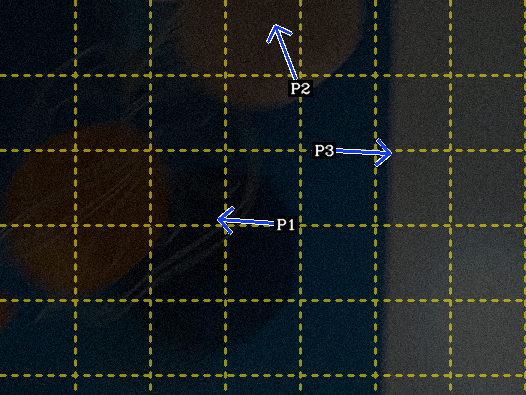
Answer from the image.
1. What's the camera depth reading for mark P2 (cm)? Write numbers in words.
fifty-three centimetres
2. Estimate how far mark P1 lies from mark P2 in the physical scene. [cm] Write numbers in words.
nineteen centimetres
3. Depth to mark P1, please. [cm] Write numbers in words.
fifty centimetres
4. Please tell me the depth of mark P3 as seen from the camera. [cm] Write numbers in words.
forty-nine centimetres
